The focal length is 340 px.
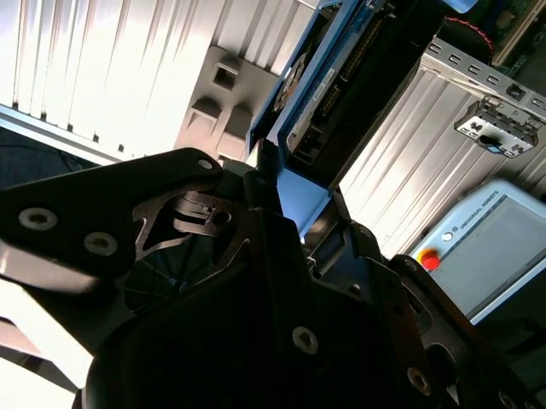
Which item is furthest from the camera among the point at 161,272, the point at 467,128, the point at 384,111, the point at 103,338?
the point at 161,272

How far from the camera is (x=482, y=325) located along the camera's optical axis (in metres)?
1.916

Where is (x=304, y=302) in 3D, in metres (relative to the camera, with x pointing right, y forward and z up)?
(0.007, 0.075, -0.022)

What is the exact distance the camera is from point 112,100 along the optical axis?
49.2 cm

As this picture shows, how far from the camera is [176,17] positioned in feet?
1.438

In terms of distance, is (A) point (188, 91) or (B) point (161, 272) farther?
(B) point (161, 272)

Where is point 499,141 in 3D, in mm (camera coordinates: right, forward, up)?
(264, 387, 70)

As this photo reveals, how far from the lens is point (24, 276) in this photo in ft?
0.208

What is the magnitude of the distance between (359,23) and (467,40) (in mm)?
237

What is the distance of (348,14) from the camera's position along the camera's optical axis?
13.7 centimetres

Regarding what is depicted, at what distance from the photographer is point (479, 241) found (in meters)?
0.577

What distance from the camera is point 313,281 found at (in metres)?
0.090

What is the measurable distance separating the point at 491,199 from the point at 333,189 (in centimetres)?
50.9

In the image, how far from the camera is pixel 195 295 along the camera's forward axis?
7.3 centimetres

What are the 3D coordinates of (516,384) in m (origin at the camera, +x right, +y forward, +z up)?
(0.067, 0.092, -0.050)

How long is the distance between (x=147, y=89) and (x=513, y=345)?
8.015 feet

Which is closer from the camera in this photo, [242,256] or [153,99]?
[242,256]

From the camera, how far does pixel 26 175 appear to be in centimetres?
144.5

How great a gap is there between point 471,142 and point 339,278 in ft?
1.687

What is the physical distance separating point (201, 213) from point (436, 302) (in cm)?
8.2

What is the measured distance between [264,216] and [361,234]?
1.74 inches

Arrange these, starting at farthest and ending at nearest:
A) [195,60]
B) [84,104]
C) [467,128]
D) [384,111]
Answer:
[84,104], [195,60], [467,128], [384,111]

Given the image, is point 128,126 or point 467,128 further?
point 128,126
